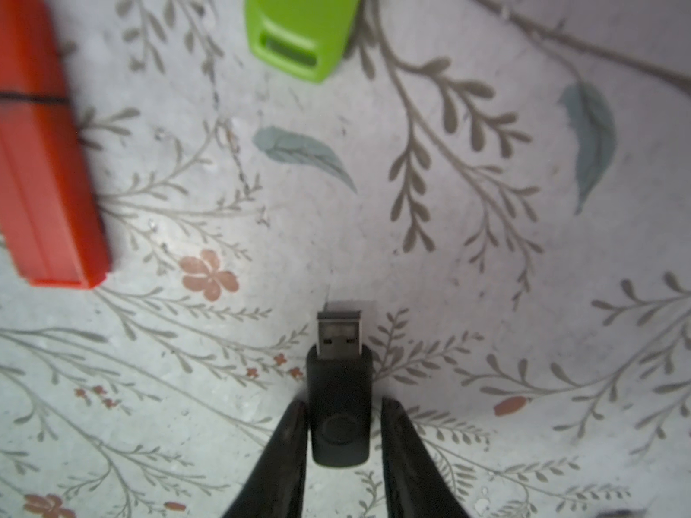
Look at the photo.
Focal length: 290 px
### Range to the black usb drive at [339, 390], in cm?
8.6

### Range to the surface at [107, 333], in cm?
8.3

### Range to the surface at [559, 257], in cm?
7.7

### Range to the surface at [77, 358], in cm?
8.6

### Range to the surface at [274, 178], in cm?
6.7

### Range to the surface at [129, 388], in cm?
9.1

